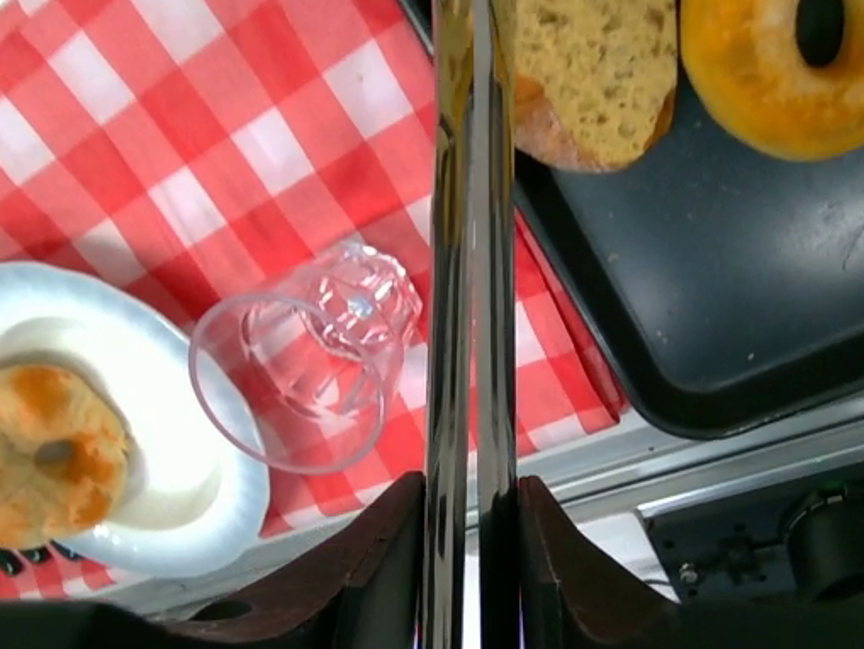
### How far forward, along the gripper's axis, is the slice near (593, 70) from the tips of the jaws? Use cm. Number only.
16.9

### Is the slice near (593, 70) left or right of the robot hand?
right

